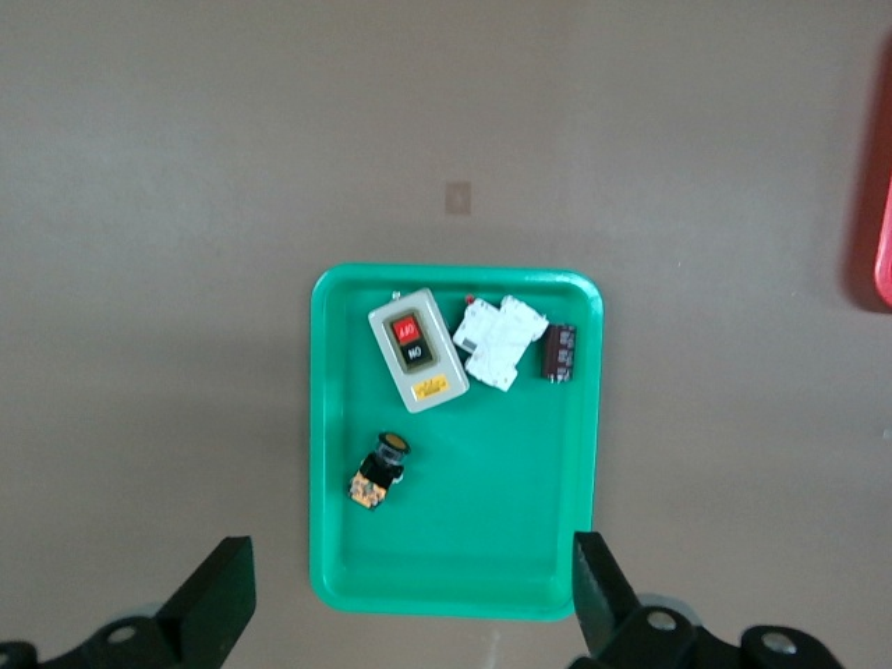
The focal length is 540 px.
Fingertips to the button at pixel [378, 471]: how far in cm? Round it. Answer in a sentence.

The button at pixel [378, 471] lies roughly 35 centimetres from the fingertips.

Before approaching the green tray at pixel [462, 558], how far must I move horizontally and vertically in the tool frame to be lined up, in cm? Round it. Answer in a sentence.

The gripper should go 2 centimetres to the right and 19 centimetres down.

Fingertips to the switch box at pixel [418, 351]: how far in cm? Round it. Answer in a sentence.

The switch box at pixel [418, 351] lies roughly 30 centimetres from the fingertips.

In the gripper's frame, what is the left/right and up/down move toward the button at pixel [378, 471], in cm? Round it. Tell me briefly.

You'd move 6 centimetres to the left and 9 centimetres down.

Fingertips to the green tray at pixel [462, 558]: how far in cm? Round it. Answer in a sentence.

The green tray at pixel [462, 558] lies roughly 40 centimetres from the fingertips.

